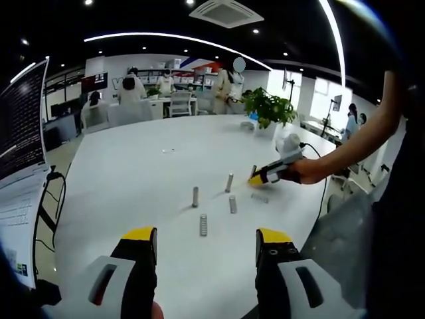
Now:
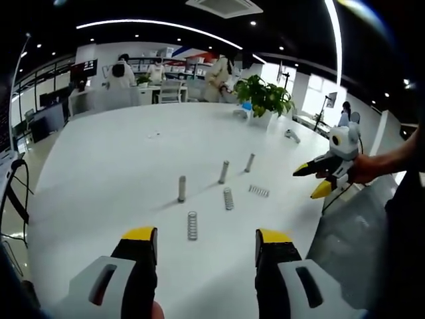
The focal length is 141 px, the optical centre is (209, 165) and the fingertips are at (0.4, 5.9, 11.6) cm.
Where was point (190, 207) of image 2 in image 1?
[202, 211]
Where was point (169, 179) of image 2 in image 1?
[181, 188]
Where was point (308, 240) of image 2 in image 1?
[302, 241]
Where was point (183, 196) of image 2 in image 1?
[196, 202]
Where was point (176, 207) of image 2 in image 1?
[191, 211]
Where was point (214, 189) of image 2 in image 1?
[221, 196]
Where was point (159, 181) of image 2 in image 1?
[176, 190]
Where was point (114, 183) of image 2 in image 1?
[136, 193]
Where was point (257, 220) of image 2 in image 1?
[258, 222]
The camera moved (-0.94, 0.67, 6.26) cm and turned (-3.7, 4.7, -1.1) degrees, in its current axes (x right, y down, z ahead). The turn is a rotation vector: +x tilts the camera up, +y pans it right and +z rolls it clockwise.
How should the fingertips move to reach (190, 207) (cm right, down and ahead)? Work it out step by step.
Match in image 1: (202, 211)
Lens distortion: small
Corrected for the turn = (202, 211) rotated by (3.7, -4.7, 1.1) degrees = (190, 201)
Disparity in y = 201 - 207 = -6 px, too small to triangulate
Estimated depth ~ 25.8 cm
Right of the camera ~ -3.6 cm
Down from the camera ~ 7.9 cm
Offset = (right, down, depth) - fingertips = (-3.6, 7.9, 25.8) - (0.4, 5.9, 11.6) = (-4.0, 2.0, 14.2) cm
Would closing now pinch that exact spot? no
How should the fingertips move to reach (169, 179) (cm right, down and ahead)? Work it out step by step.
Match in image 1: (181, 188)
Lens distortion: small
Corrected for the turn = (181, 188) rotated by (3.7, -4.7, 1.1) degrees = (169, 178)
Disparity in y = 178 - 179 = -1 px, too small to triangulate
Estimated depth ~ 31.2 cm
Right of the camera ~ -9.2 cm
Down from the camera ~ 3.3 cm
Offset = (right, down, depth) - fingertips = (-9.2, 3.3, 31.2) - (0.4, 5.9, 11.6) = (-9.6, -2.6, 19.6) cm
Would closing now pinch that exact spot? no
